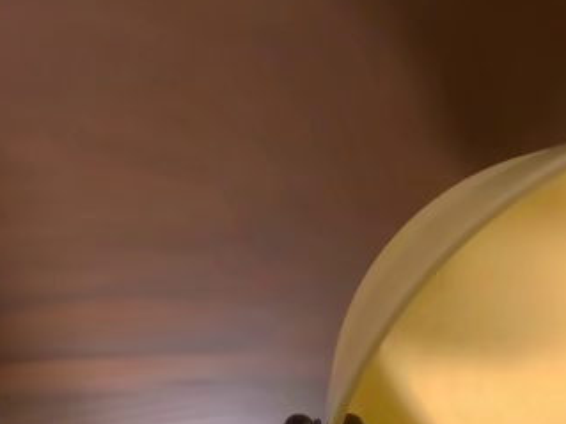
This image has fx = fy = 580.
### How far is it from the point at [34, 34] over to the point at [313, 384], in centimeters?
21.7

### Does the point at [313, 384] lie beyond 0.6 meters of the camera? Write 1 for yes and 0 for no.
0

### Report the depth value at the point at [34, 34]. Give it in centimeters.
29.4

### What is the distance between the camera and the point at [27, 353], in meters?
0.291

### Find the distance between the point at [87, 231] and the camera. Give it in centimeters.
28.9

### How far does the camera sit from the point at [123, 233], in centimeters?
28.6

